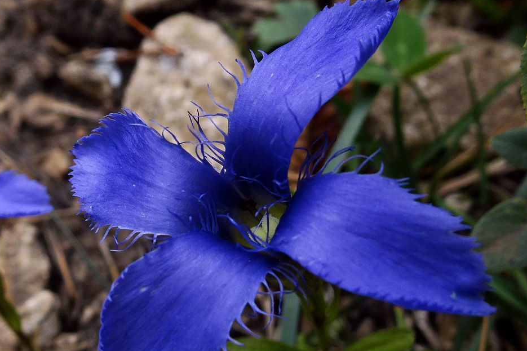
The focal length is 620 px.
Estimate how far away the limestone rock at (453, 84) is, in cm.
24.3
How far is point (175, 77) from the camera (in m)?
0.230
